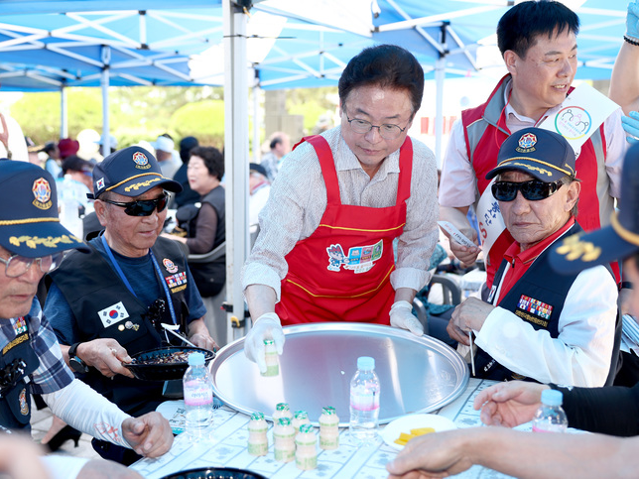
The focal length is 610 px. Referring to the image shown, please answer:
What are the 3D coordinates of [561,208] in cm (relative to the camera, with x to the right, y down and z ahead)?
(86, -11, 219)

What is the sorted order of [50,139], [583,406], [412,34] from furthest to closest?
1. [50,139]
2. [412,34]
3. [583,406]

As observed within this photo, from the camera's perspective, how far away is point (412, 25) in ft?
20.6

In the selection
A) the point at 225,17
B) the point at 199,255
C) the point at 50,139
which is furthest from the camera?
the point at 50,139

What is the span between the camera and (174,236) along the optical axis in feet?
17.6

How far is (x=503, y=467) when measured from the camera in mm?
1351

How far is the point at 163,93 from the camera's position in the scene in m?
34.6

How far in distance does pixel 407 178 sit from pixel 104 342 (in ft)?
4.37

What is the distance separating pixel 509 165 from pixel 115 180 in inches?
62.8

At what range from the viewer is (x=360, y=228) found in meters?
2.44

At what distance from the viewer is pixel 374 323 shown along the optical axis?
2.46 metres

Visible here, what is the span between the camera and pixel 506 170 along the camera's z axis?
2.25 metres

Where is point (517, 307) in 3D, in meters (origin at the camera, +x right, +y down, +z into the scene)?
(0.68, 0.23, 2.10)

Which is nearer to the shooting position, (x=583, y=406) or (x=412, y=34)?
(x=583, y=406)

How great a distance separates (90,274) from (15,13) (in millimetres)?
3096

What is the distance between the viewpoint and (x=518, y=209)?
220 centimetres

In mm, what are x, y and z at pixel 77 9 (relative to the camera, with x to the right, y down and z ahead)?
(-1740, -1657, 4378)

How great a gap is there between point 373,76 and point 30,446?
5.77ft

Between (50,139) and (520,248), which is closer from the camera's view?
(520,248)

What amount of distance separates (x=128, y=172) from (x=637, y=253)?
2106mm

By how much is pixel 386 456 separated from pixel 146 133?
2424 cm

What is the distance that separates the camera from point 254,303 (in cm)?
223

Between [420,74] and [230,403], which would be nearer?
[230,403]
